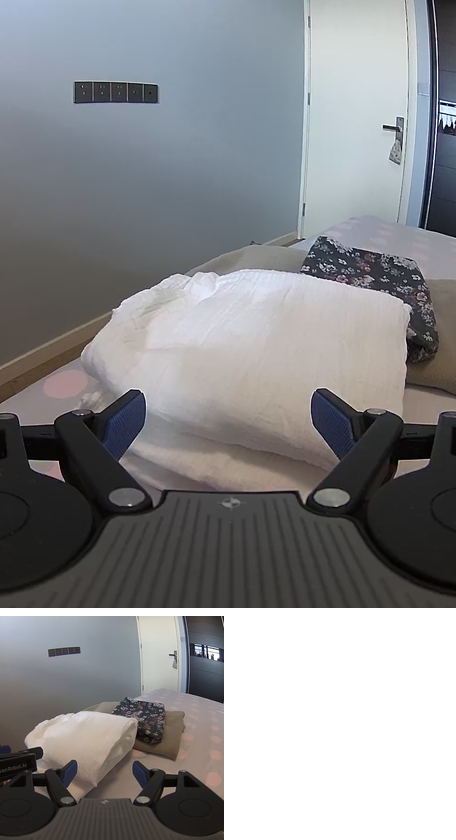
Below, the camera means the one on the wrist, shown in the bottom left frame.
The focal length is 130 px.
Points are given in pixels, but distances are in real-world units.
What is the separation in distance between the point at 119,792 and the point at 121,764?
0.115 metres

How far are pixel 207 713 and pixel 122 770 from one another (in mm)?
846

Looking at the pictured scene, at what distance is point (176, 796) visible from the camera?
0.055m

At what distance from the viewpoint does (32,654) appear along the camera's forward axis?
101.3cm

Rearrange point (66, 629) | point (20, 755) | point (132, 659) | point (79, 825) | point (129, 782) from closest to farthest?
point (79, 825)
point (20, 755)
point (129, 782)
point (66, 629)
point (132, 659)

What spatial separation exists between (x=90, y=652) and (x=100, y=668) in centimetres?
29.8

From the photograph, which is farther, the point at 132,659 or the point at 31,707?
the point at 132,659

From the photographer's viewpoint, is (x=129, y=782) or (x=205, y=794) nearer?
(x=205, y=794)

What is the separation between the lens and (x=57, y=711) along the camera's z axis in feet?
4.753

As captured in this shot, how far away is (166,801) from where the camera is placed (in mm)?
52

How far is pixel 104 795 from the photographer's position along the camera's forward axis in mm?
331

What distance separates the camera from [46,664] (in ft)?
3.835

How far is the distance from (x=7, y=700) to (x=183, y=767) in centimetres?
148.7

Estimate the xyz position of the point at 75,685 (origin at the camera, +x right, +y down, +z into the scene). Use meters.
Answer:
(-0.448, -0.539, 1.527)

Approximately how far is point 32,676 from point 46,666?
19.4cm

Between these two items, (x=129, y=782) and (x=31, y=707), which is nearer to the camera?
(x=129, y=782)

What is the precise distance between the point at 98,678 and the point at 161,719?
4.696 ft

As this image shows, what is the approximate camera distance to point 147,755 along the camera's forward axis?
18.61 inches

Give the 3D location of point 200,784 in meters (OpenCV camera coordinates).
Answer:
(0.057, 0.035, 0.062)

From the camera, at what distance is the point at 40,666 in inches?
44.62

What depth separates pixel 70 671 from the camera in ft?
4.618

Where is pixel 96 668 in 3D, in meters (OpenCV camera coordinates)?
(-0.208, -0.838, 1.662)

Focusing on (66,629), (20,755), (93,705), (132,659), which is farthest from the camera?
(132,659)
